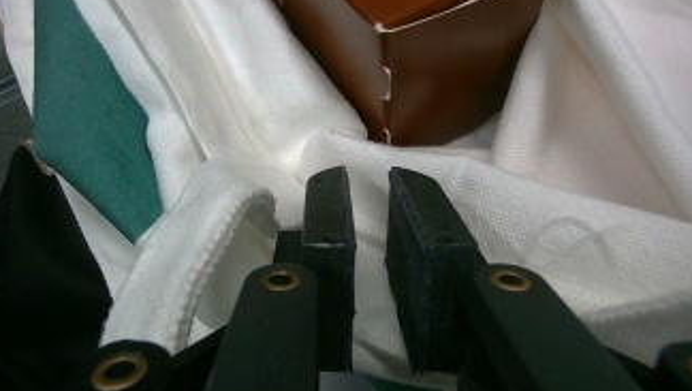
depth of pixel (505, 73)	131 mm
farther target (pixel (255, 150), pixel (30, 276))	pixel (30, 276)
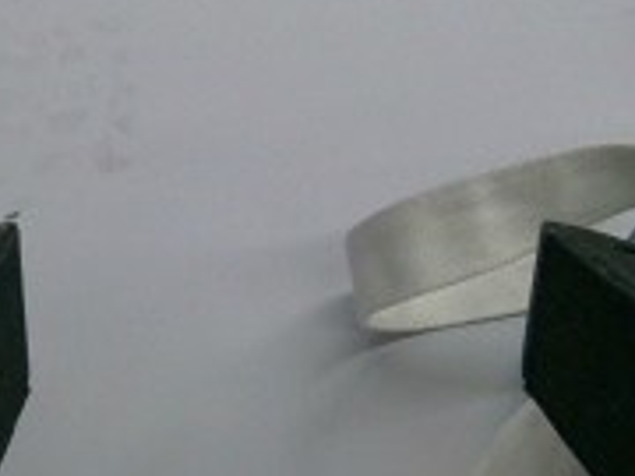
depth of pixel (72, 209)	242 mm
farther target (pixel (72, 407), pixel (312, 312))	pixel (312, 312)
